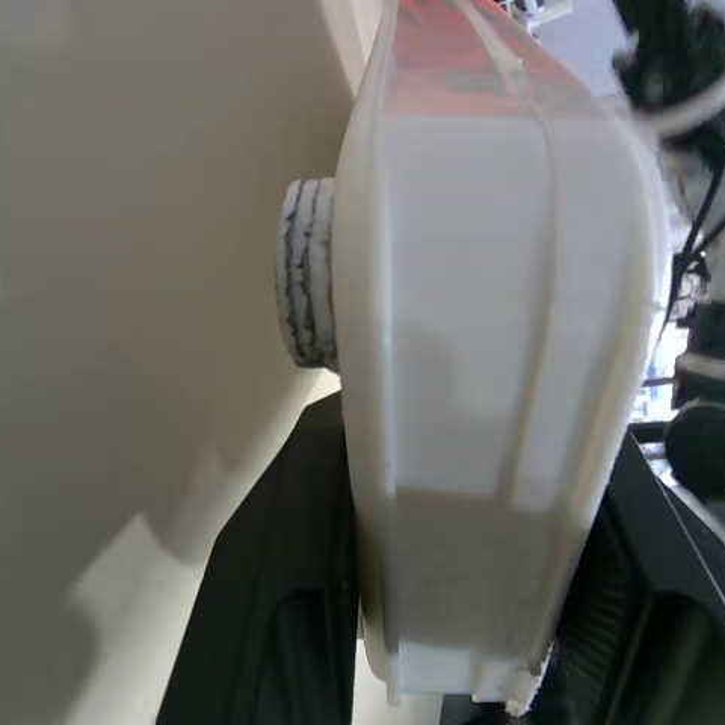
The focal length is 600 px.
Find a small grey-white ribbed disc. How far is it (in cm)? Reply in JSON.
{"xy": [310, 272], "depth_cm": 5.9}
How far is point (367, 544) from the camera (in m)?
0.062
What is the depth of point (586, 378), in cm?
5.3
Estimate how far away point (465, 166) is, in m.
0.052
